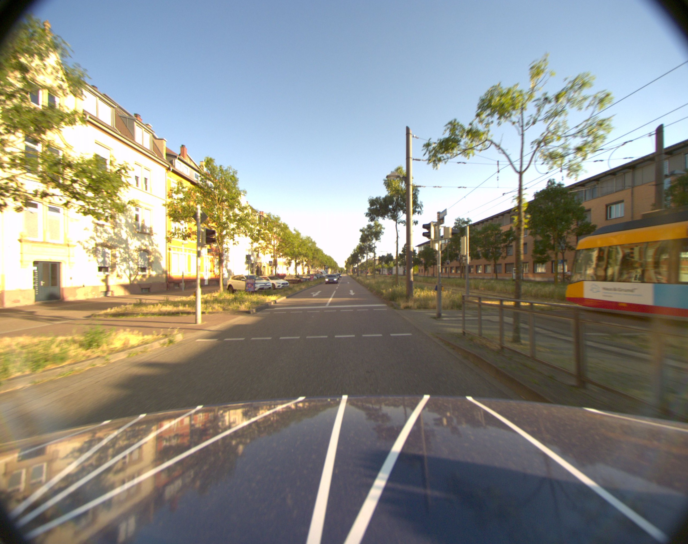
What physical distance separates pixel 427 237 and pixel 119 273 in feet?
73.6

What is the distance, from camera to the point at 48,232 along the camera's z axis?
13766 millimetres

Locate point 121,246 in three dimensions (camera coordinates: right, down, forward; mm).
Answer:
(-17082, -2160, 18457)

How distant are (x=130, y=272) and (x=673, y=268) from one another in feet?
95.6

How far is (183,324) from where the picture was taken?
8701mm

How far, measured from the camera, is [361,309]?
1070cm

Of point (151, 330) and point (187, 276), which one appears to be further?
point (187, 276)

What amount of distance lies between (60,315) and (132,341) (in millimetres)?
9484

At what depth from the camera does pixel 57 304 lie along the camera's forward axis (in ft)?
45.6

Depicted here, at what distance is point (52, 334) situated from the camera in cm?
768

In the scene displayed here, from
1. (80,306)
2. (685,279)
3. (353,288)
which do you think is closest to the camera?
(685,279)

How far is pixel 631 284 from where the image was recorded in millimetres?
7811

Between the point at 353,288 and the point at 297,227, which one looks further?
the point at 297,227

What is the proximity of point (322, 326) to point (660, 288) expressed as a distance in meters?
9.95

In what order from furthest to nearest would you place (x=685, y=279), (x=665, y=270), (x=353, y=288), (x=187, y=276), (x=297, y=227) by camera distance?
(x=297, y=227) > (x=187, y=276) > (x=353, y=288) > (x=665, y=270) > (x=685, y=279)

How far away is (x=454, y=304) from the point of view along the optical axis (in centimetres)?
1035

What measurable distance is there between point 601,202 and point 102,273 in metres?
53.3

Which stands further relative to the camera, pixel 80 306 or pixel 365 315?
pixel 80 306

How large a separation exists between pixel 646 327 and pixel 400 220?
1198 cm

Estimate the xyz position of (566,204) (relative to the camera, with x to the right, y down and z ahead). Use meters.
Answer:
(13.83, -4.35, 15.11)

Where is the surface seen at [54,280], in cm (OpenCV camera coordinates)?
(-1728, 35, 1437)

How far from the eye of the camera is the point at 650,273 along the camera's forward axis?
7403mm

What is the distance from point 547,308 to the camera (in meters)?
10.6
